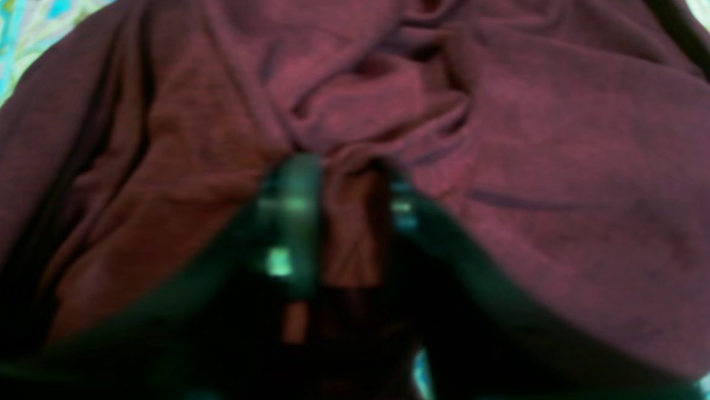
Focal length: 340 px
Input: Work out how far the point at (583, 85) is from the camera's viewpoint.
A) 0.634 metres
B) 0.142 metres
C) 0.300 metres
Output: B)
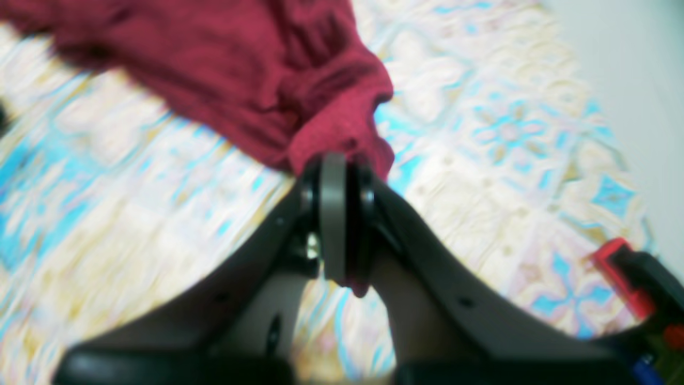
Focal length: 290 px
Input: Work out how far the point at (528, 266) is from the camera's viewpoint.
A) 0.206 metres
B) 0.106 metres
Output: A)
